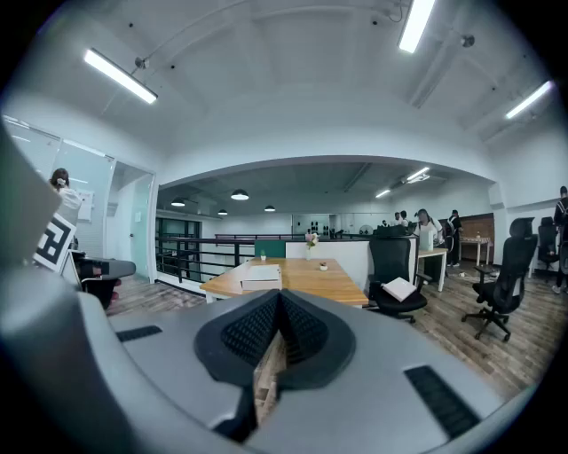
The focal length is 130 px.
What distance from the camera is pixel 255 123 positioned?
6.200ft

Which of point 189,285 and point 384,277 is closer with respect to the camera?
point 384,277

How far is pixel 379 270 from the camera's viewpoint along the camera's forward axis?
4.278 ft

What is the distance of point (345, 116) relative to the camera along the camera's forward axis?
1.626 m

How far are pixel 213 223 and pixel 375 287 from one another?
7.810 meters

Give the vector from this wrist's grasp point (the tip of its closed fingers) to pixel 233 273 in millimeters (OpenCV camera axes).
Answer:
(-395, 355, 932)

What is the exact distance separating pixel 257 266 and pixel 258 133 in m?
1.991

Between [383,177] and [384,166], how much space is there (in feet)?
3.020

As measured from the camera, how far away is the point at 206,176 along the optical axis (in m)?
2.216

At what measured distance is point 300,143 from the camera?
175.2 cm

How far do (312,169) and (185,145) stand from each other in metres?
3.990

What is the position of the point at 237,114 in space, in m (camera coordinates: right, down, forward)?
(-0.810, -1.988, 1.948)

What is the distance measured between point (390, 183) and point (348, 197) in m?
2.075

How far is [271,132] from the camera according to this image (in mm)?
1840

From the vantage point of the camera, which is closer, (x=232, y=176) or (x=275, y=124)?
(x=275, y=124)

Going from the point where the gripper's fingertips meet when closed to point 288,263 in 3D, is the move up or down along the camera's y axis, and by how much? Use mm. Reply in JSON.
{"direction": "down", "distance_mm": 363}

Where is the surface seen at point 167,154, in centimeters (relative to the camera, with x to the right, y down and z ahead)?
(-269.2, -164.0, 233.9)

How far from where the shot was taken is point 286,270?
1157 millimetres

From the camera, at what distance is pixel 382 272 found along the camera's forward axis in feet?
4.187

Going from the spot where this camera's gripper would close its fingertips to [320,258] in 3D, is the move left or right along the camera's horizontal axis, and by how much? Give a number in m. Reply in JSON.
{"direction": "right", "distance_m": 0.473}

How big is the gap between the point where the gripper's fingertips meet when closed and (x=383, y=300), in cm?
145.6

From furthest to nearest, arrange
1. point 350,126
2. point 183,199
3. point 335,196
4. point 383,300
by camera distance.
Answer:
point 335,196 → point 183,199 → point 350,126 → point 383,300

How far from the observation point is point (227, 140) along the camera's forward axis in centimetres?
199.2

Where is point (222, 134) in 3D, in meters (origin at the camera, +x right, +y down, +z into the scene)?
(-1.075, -1.623, 2.016)

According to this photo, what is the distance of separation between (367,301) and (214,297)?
91.7cm

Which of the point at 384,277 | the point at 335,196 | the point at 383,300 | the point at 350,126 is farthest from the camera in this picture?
the point at 335,196

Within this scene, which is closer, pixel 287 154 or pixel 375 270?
pixel 375 270
